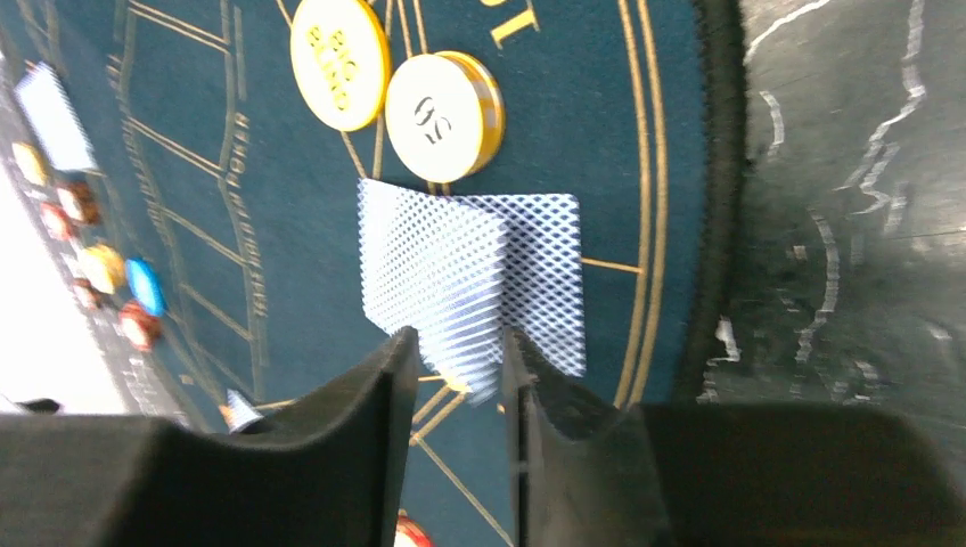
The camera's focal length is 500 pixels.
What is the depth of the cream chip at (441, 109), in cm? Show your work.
Actual span ~ 4.0 cm
Endpoints: (419, 54), (469, 175)
Span in the image = sqrt((469 - 419)**2 + (175 - 54)**2) = 131 px
Depth = focal length * actual span / span in the image = 500 * 4.0 / 131 = 15.3 cm
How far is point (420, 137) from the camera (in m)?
0.165
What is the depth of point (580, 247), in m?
0.158
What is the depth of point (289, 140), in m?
0.226
